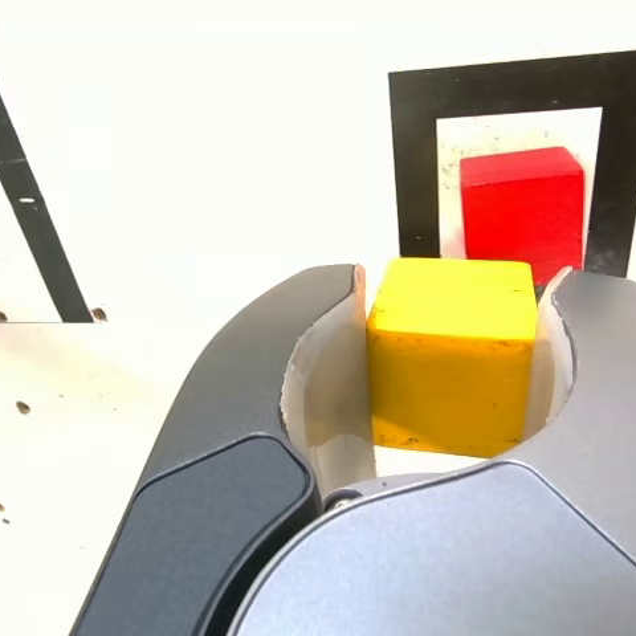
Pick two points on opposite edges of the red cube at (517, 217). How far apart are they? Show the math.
Physical size ≈ 3.9 cm
Opposite edges: (463, 222), (582, 213)
Size in pixels = sqrt((582 - 463)^2 + (222 - 213)^2) = 119 px
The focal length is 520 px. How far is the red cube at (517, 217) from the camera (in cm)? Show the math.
Depth = focal length * physical size / size in pixels = 520 * 3.9 / 119 = 17.0 cm
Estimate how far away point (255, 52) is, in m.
0.20
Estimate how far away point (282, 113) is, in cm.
21.2
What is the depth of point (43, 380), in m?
0.31
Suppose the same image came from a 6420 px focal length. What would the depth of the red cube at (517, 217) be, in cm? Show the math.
Depth = focal length * physical size / size in pixels = 6420 * 3.9 / 119 = 210.4 cm
